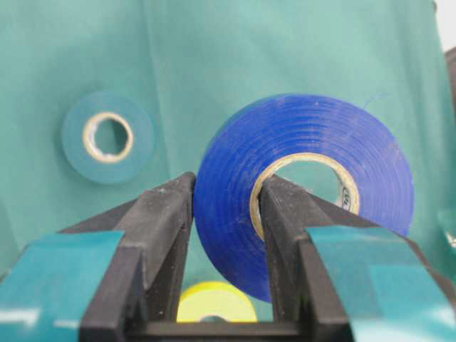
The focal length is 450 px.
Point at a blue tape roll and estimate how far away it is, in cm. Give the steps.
Pixel: (100, 167)
Edges: (71, 108), (142, 166)
Size in pixels = √((142 - 71)² + (166 - 108)²) = 92 px
Actual size ≈ 7.2 cm
Depth = focal length · actual size / size in pixels = 450 · 7.2 / 92 = 35.2 cm
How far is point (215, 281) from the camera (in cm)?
38.9
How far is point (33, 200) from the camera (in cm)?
38.0
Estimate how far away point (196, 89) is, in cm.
37.5
